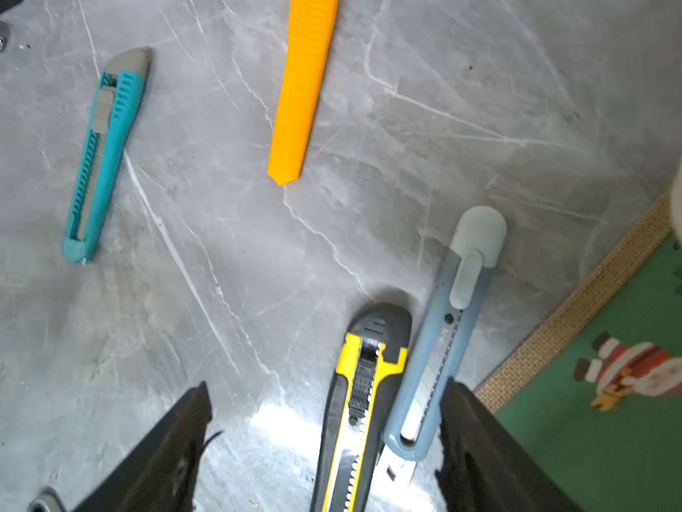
(1) Would the yellow knife at (x=357, y=433) need a longer hook than the pouch at (x=641, y=433) to pull it in to the camera?
Solution: yes
(2) If the picture were rotated 90 degrees to the left, would the grey knife at (x=454, y=314) sit above or below the pouch at (x=641, y=433)?
Solution: below
(3) A laser rangefinder at the camera fires one pulse that strikes both the grey knife at (x=454, y=314) and the pouch at (x=641, y=433). Does the reflection off the grey knife at (x=454, y=314) come back later?
Solution: yes
(4) If I want to set a napkin beside the pouch at (x=641, y=433) on the side away from the yellow knife at (x=357, y=433), which side of the pouch at (x=641, y=433) is that in the image, left or right?
Solution: right
(5) When a scanner sweeps this picture from top to bottom, does it reach the yellow knife at (x=357, y=433) later than the grey knife at (x=454, y=314)?
Solution: yes
